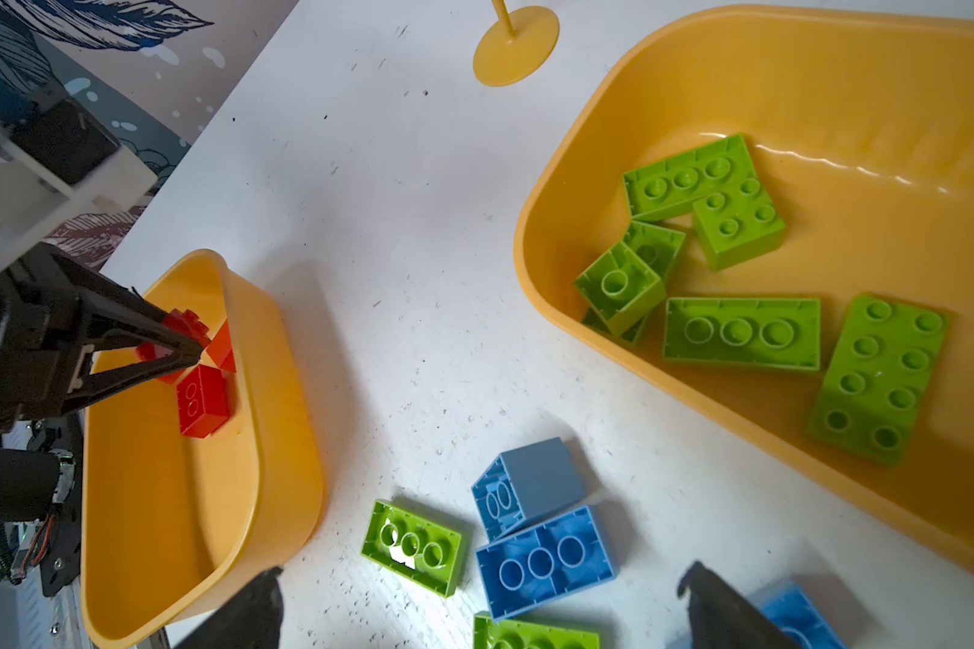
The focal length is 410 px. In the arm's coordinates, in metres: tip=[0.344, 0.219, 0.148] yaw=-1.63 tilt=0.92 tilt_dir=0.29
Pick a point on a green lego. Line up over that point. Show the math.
Green lego: at (882, 365)
Spot straight below the gripper: (583, 559)
Gap right in the image ≈ 0.131 m
Gap up in the image ≈ 0.072 m
Image right, in the arm's axes = (cos(yaw), sin(yaw)) = (cos(-1.63), sin(-1.63)) = (-0.059, -0.998)
Image up, in the arm's axes = (-sin(yaw), cos(yaw)) = (0.998, -0.059)
Move = gap right × image right + gap up × image up = 0.131 × (-0.059, -0.998) + 0.072 × (0.998, -0.059) = (0.064, -0.135) m
Goal = tip + move = (0.344, 0.219) + (0.064, -0.135) = (0.408, 0.084) m
Distance to move = √(0.064² + (-0.135)²) = 0.149 m
Lined up before moving (within 0.02 m)? 0.149 ≥ 0.02, so no
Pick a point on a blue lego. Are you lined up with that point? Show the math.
Blue lego: at (550, 559)
Spot straight below the gripper: (583, 559)
Gap right in the image ≈ -0.017 m
Gap up in the image ≈ -0.001 m
Image right, in the arm's axes = (cos(yaw), sin(yaw)) = (cos(-1.63), sin(-1.63)) = (-0.059, -0.998)
Image up, in the arm's axes = (-sin(yaw), cos(yaw)) = (0.998, -0.059)
Move = gap right × image right + gap up × image up = -0.017 × (-0.059, -0.998) + (-0.001) × (0.998, -0.059) = (0.000, 0.017) m
Goal = tip + move = (0.344, 0.219) + (0.000, 0.017) = (0.344, 0.236) m
Distance to move = √(0.000² + 0.017²) = 0.017 m
Lined up (within 0.02 m)? 0.017 < 0.02, so yes
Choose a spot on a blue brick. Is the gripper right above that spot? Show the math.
Blue brick: at (789, 609)
Spot straight below the gripper: (583, 559)
Gap right in the image ≈ 0.078 m
Gap up in the image ≈ -0.015 m
Image right, in the arm's axes = (cos(yaw), sin(yaw)) = (cos(-1.63), sin(-1.63)) = (-0.059, -0.998)
Image up, in the arm's axes = (-sin(yaw), cos(yaw)) = (0.998, -0.059)
Move = gap right × image right + gap up × image up = 0.078 × (-0.059, -0.998) + (-0.015) × (0.998, -0.059) = (-0.020, -0.077) m
Goal = tip + move = (0.344, 0.219) + (-0.020, -0.077) = (0.324, 0.142) m
Distance to move = √((-0.020)² + (-0.077)²) = 0.080 m
Lined up (within 0.02 m)? 0.080 ≥ 0.02, so no
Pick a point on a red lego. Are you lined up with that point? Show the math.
Red lego: at (202, 405)
Spot straight below the gripper: (583, 559)
Gap right in the image ≈ -0.294 m
Gap up in the image ≈ 0.101 m
Image right, in the arm's axes = (cos(yaw), sin(yaw)) = (cos(-1.63), sin(-1.63)) = (-0.059, -0.998)
Image up, in the arm's axes = (-sin(yaw), cos(yaw)) = (0.998, -0.059)
Move = gap right × image right + gap up × image up = -0.294 × (-0.059, -0.998) + 0.101 × (0.998, -0.059) = (0.118, 0.287) m
Goal = tip + move = (0.344, 0.219) + (0.118, 0.287) = (0.462, 0.506) m
Distance to move = √(0.118² + 0.287²) = 0.310 m
Lined up (within 0.02 m)? 0.310 ≥ 0.02, so no
